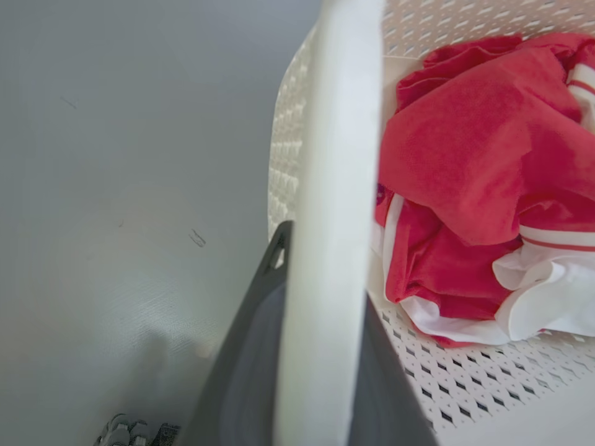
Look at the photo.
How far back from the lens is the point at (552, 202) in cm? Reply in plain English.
17.4 centimeters or so.

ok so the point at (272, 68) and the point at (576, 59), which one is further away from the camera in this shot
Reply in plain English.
That's the point at (272, 68).

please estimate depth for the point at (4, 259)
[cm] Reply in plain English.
About 31.1 centimeters from the camera.

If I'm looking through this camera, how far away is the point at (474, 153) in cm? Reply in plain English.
About 15.3 centimeters from the camera.

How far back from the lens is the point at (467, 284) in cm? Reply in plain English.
The camera is 20.4 centimeters from the point at (467, 284).

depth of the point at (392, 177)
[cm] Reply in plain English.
About 17.7 centimeters from the camera.

